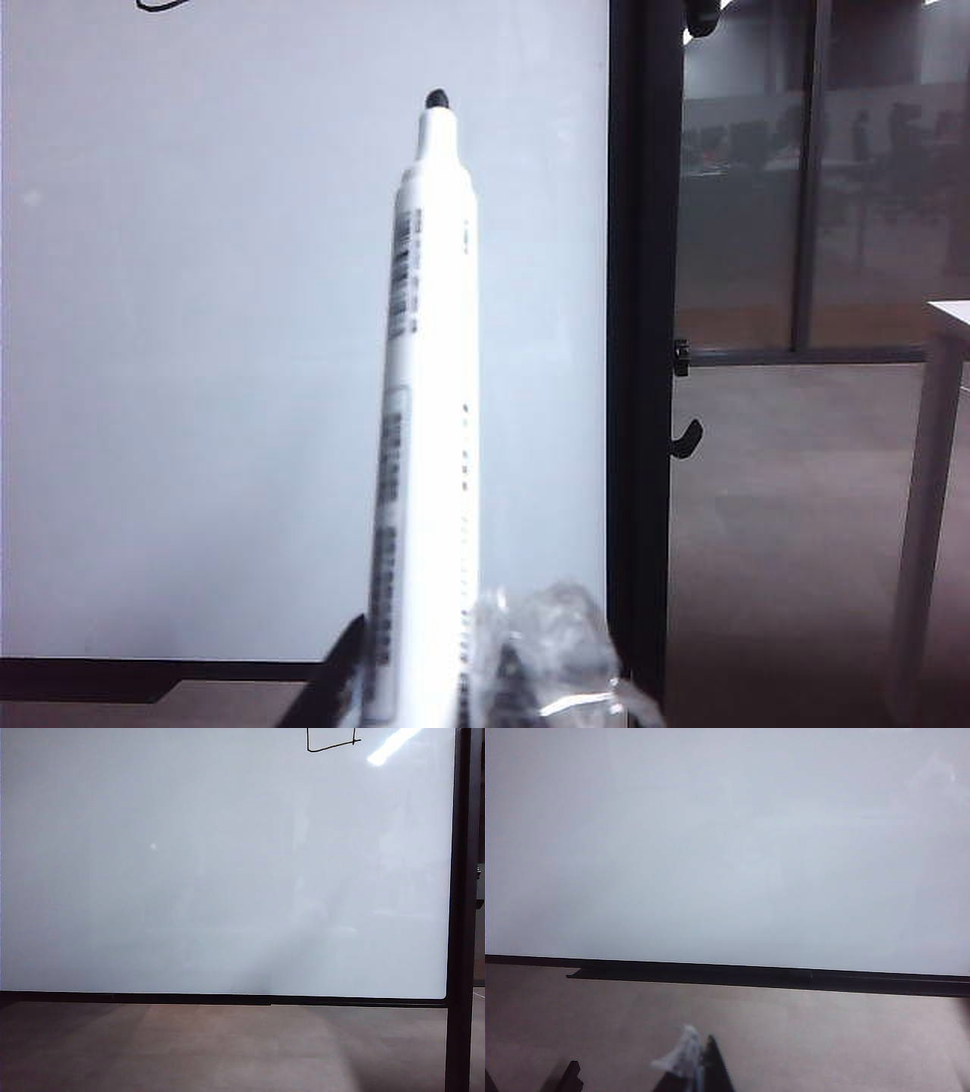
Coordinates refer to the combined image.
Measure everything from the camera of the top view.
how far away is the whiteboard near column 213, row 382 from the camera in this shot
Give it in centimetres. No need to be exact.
44

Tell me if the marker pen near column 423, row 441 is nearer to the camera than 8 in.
Yes.

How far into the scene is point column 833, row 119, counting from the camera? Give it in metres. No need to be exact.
2.63

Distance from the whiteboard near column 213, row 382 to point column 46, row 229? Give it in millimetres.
128

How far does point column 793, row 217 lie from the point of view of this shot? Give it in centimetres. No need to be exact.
276

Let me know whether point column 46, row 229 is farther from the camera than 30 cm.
Yes.

